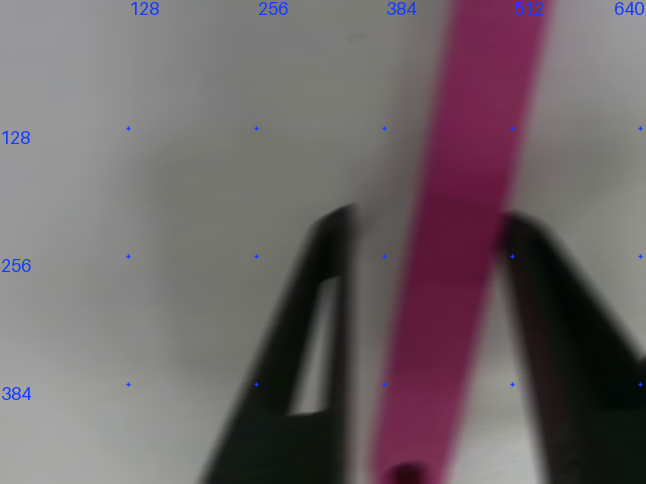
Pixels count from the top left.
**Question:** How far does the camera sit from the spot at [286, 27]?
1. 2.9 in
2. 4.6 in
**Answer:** 2.

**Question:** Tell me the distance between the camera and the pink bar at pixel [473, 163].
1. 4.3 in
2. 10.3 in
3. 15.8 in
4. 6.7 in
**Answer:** 1.

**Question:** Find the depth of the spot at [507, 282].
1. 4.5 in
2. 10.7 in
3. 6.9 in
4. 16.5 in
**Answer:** 1.

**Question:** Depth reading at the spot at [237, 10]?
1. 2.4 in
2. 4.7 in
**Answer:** 2.

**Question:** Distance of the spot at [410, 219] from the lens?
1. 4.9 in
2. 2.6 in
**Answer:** 1.

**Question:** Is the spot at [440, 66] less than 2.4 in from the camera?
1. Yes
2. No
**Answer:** 2.

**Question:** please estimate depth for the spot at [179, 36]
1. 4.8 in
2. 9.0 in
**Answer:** 1.

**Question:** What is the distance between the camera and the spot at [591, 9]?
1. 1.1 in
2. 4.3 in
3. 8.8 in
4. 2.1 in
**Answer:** 2.

